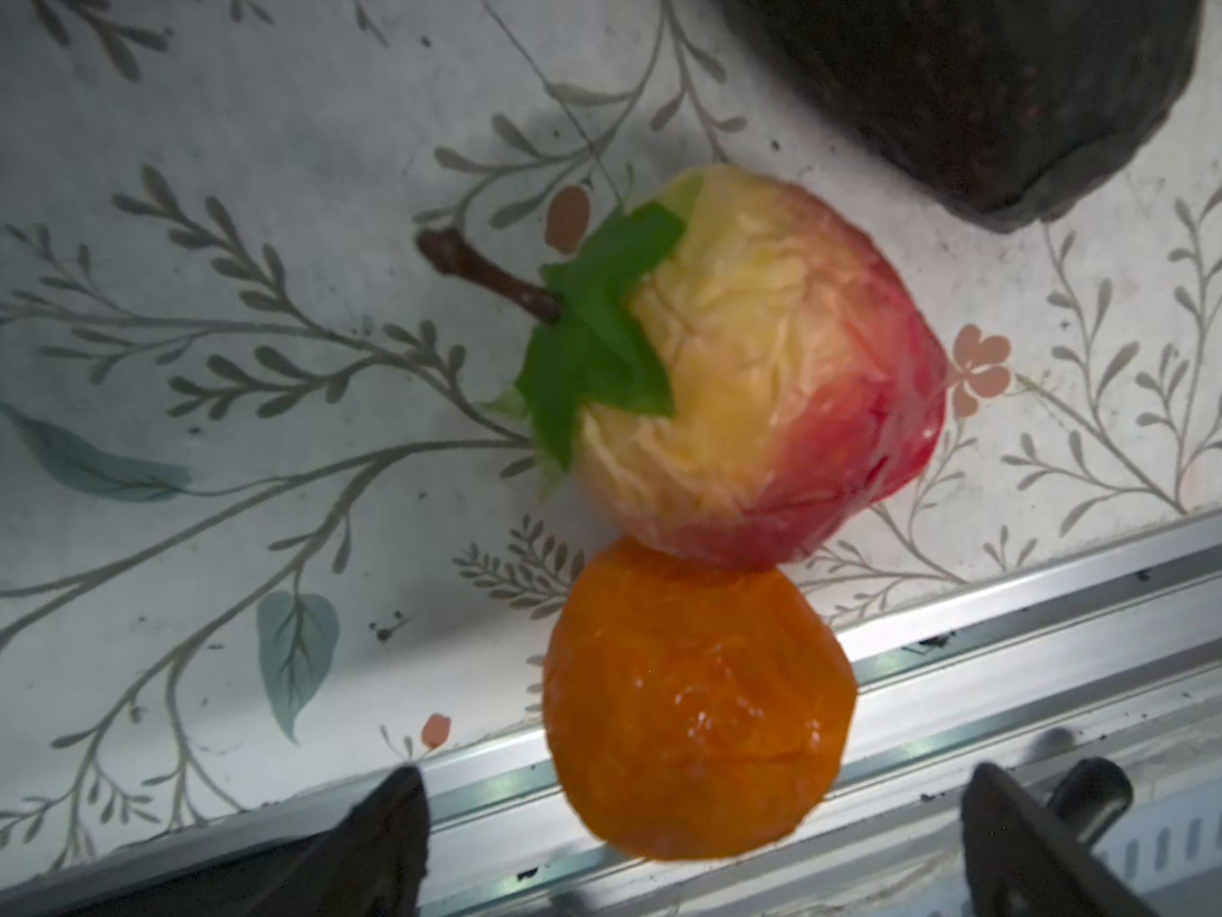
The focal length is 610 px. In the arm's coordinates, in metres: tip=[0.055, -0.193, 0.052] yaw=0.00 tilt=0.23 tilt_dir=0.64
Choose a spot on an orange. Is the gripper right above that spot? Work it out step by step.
Orange: at (693, 699)
Going straight down, the gripper lands at: (687, 804)
Offset right in the image: about 0.001 m
Offset up in the image: about 0.018 m
Image right, in the arm's axes = (cos(yaw), sin(yaw)) = (cos(0.00), sin(0.00)) = (1.000, 0.000)
Image up, in the arm's axes = (-sin(yaw), cos(yaw)) = (0.000, 1.000)
Move = offset right * image right + offset up * image up = 0.001 * (1.000, 0.000) + 0.018 * (0.000, 1.000) = (0.001, 0.018) m
Target = tip + move = (0.055, -0.193) + (0.001, 0.018) = (0.056, -0.175) m
Length of the move = sqrt(0.001^2 + 0.018^2) = 0.018 m
Lined up (within 0.02 m)? 0.018 < 0.02, so yes
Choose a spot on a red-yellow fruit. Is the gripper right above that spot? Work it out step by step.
Red-yellow fruit: at (763, 369)
Going straight down, the gripper lands at: (687, 804)
Offset right in the image: about 0.008 m
Offset up in the image: about 0.065 m
Image right, in the arm's axes = (cos(yaw), sin(yaw)) = (cos(0.00), sin(0.00)) = (1.000, 0.000)
Image up, in the arm's axes = (-sin(yaw), cos(yaw)) = (0.000, 1.000)
Move = offset right * image right + offset up * image up = 0.008 * (1.000, 0.000) + 0.065 * (0.000, 1.000) = (0.008, 0.065) m
Target = tip + move = (0.055, -0.193) + (0.008, 0.065) = (0.063, -0.128) m
Length of the move = sqrt(0.008^2 + 0.065^2) = 0.065 m
Lined up (within 0.02 m)? 0.065 >= 0.02, so no
